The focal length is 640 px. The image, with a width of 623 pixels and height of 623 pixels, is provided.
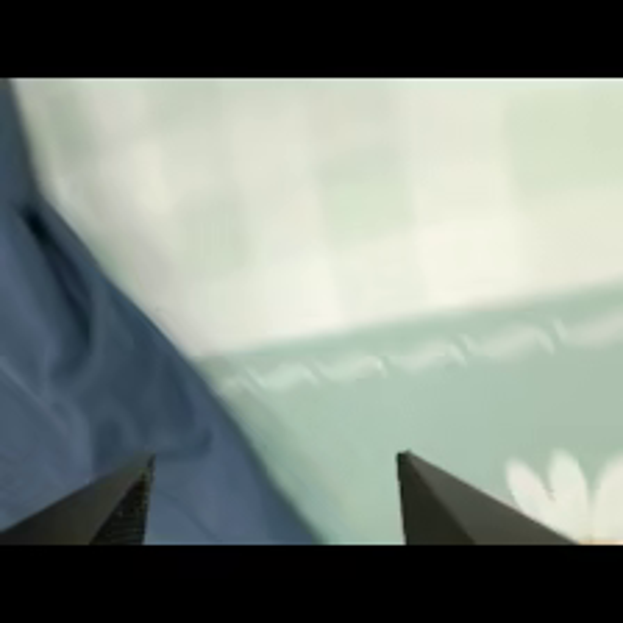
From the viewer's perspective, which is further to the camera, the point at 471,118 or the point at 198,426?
the point at 198,426

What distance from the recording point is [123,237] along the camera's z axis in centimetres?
35.2

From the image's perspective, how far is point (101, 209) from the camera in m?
0.354

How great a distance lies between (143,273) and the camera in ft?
1.156

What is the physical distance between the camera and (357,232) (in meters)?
0.291

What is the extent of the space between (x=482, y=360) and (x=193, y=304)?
0.151 m

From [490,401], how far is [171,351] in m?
0.172

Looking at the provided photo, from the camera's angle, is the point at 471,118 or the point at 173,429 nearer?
the point at 471,118

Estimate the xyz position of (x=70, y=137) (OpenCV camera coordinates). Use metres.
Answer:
(-0.110, -0.115, 0.350)

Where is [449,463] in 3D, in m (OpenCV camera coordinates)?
(0.083, 0.055, 0.298)

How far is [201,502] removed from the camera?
0.374m

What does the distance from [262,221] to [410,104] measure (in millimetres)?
86

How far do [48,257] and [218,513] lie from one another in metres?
0.179

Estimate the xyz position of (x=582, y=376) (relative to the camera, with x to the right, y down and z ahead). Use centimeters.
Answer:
(12.8, 1.3, 26.2)

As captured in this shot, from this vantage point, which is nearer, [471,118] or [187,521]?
[471,118]

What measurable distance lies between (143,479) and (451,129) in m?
0.187

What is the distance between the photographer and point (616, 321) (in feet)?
0.827

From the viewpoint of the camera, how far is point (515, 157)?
0.833 ft

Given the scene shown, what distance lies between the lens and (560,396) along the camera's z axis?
26.8 centimetres

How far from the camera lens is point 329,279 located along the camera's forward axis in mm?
303

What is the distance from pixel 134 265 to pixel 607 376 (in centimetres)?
23.9
